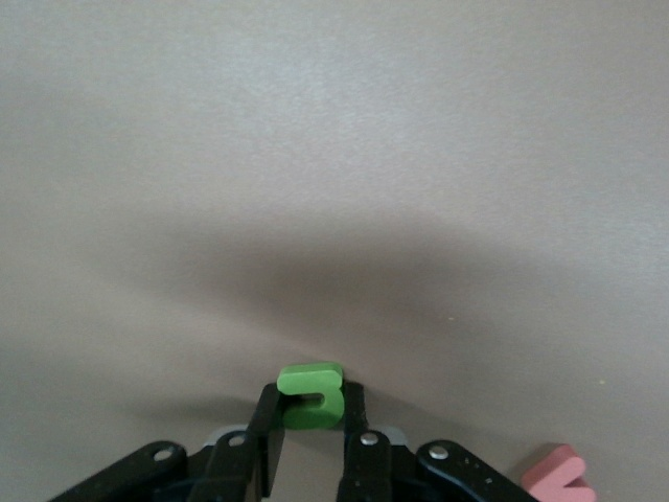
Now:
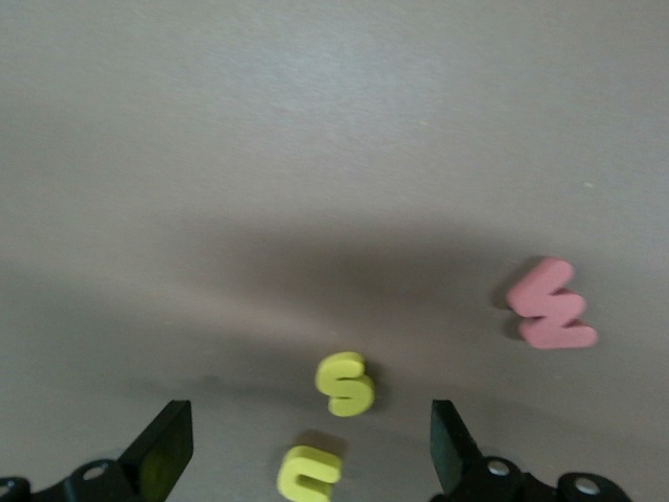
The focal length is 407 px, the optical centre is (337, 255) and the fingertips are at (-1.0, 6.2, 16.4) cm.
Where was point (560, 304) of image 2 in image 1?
[573, 497]
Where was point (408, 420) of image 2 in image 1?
out of view
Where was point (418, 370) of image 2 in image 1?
out of view
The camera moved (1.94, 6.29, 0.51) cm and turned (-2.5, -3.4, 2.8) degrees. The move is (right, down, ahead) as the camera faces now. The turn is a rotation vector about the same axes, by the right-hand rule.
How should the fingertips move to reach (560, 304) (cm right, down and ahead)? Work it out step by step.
In image 1: (573, 497)
Lens distortion: small
Corrected for the turn = (573, 497) rotated by (2.5, 3.4, -2.8) degrees = (612, 470)
Shift in y = 470 - 304 = 166 px
Pixels from centre = 470 - 255 = 215 px
Depth = (focal length × move down - pixels from centre × move ahead) / shift = (407 × 6.29 - 215 × 0.51) / 166 = (2560.03 - 109.65) / 166 = 2450.38 / 166 = 14.8 cm
Right of the camera = (x - centre x) × depth / focal length = (560 - 337) × 14.8 / 407 = 8.1 cm
Down from the camera = (y - centre y) × depth / focal length = (304 - 255) × 14.8 / 407 = 1.8 cm
From the fingertips = (right, down, depth) - fingertips = (8.1, 1.8, 14.8) - (-1.0, 6.2, 16.4) = (9.1, -4.4, -1.6) cm
Between the fingers? no
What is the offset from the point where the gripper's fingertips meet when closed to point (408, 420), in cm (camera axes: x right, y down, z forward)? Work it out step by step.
In image 1: out of view, so can't triangulate
Estimated depth ≈ 17.2 cm
Right of the camera = (x - centre x) × depth / focal length = (408 - 337) × 17.2 / 407 = 3.0 cm
Down from the camera = (y - centre y) × depth / focal length = (420 - 255) × 17.2 / 407 = 7.0 cm
From the fingertips = (right, down, depth) - fingertips = (3.0, 7.0, 17.2) - (-1.0, 6.2, 16.4) = (4.0, 0.8, 0.8) cm
Between the fingers? maybe
